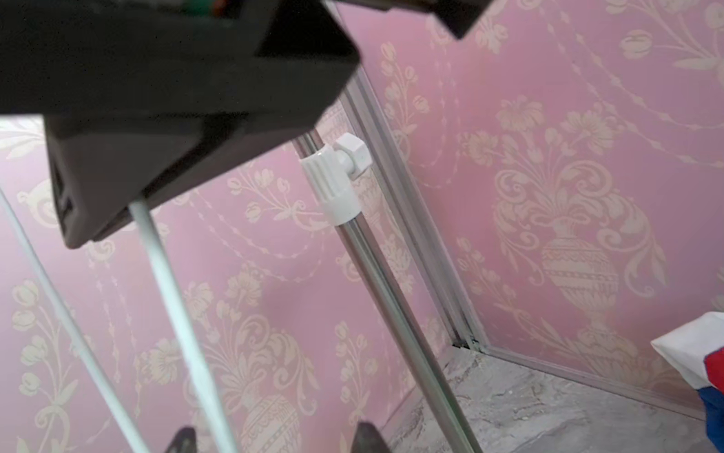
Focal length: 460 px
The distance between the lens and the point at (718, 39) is 38.9 cm.
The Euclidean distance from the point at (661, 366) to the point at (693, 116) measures 29.2 cm.
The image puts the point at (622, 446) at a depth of 54.1 cm.
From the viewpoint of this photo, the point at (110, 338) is 46.0 cm away.
